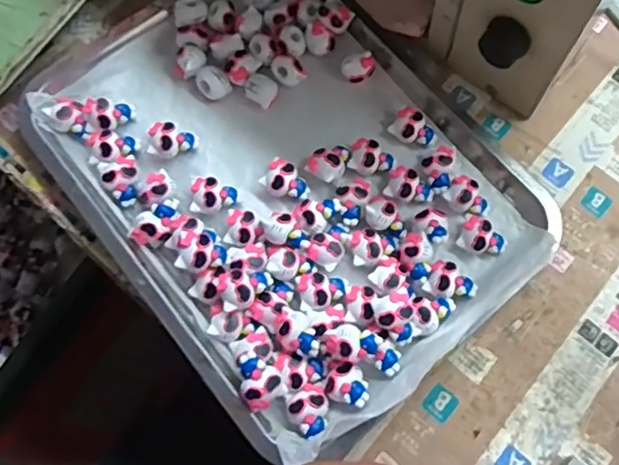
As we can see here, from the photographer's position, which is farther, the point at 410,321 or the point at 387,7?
the point at 387,7

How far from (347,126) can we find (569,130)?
0.576 ft

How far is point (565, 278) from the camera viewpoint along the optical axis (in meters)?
0.41

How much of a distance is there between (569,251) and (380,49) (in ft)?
0.70

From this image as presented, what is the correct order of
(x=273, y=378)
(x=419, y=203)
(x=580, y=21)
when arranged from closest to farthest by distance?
(x=580, y=21) < (x=273, y=378) < (x=419, y=203)

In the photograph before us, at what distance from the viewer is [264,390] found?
1.207ft

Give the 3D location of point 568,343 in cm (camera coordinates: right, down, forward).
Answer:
(18.1, 7.8, 39.4)

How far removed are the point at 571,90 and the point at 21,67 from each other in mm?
430

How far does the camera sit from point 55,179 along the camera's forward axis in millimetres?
444

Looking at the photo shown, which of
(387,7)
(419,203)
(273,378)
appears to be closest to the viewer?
(273,378)

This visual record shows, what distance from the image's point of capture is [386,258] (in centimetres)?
40.0

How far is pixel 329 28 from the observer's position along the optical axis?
0.45 metres

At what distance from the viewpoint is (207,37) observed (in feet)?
1.50

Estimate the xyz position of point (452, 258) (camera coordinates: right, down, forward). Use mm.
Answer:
(102, 19, 409)

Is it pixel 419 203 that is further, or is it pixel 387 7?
pixel 387 7

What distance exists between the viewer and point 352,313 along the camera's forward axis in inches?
15.36

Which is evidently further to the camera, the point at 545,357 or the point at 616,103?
the point at 616,103

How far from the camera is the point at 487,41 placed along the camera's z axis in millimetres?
372

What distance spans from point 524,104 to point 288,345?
0.819 ft

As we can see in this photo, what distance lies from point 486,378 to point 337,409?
4.09 inches

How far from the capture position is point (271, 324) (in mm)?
394

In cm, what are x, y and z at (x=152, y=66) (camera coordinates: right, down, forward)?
(-12.2, -13.1, 47.2)

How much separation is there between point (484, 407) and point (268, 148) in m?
0.24
